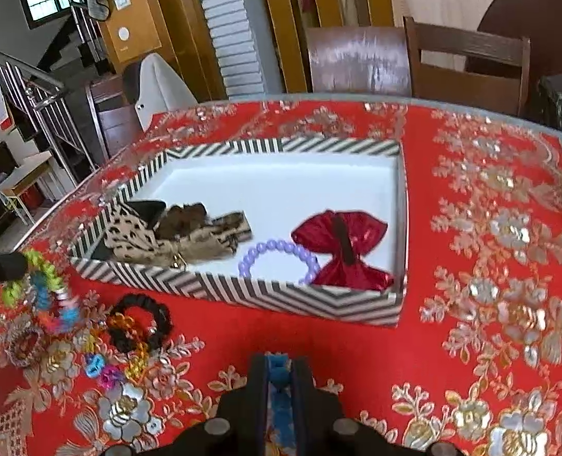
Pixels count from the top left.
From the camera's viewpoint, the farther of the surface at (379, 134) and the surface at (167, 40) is the surface at (167, 40).
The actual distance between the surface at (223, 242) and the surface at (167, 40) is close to 118.2 cm.
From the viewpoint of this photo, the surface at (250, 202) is 35.3 cm away.
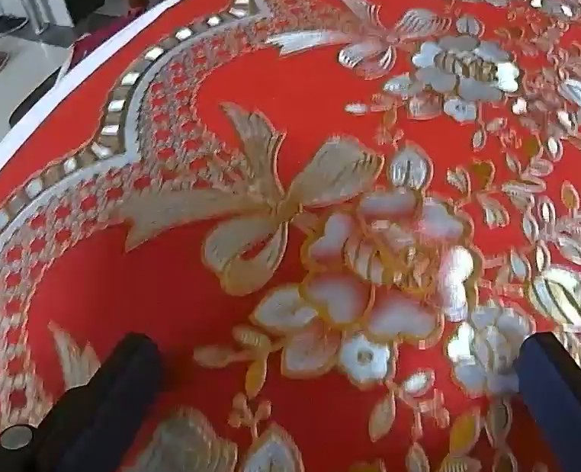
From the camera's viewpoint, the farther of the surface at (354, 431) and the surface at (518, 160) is the surface at (518, 160).
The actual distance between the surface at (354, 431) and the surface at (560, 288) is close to 7.3 cm.
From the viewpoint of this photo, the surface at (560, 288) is 12.2 cm away.
